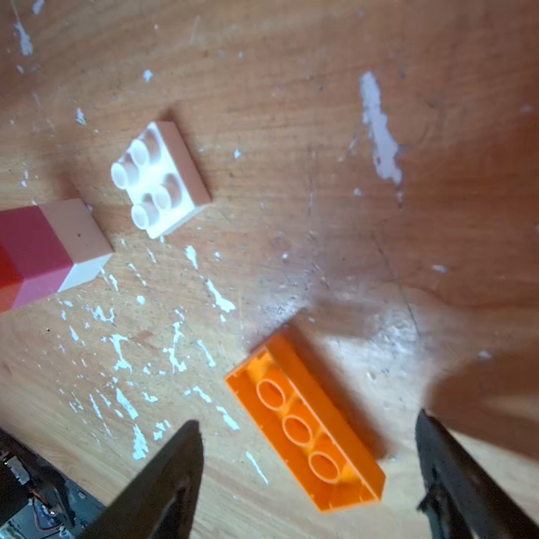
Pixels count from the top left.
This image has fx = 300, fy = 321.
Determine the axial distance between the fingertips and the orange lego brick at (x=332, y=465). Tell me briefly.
Approximately 0.009 metres.
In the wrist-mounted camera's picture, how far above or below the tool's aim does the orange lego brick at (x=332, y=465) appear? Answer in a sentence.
I'd say 0.029 metres down.
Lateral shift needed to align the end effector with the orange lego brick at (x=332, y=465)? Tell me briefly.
Close to 0.008 metres to the right.
